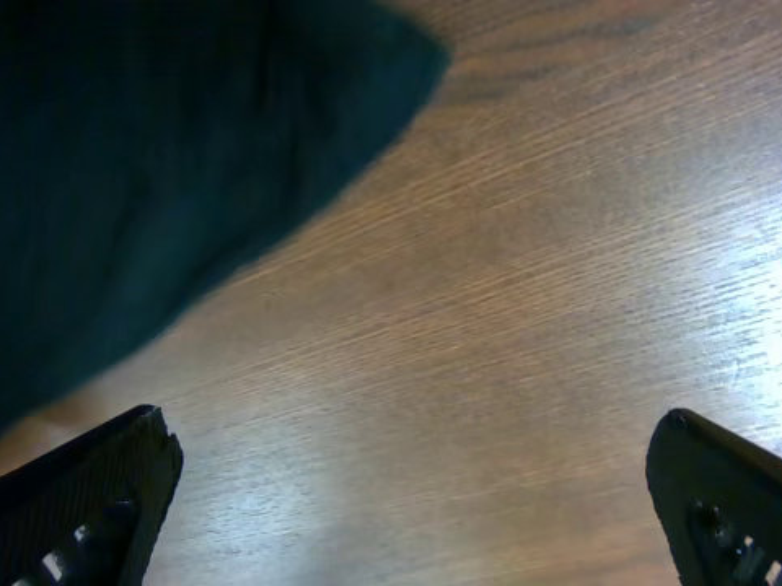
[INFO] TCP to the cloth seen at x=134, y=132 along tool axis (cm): 17
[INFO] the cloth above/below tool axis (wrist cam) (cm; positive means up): 4
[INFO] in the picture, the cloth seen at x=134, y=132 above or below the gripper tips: above
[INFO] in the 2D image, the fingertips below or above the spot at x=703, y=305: below
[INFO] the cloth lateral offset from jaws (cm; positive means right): -12
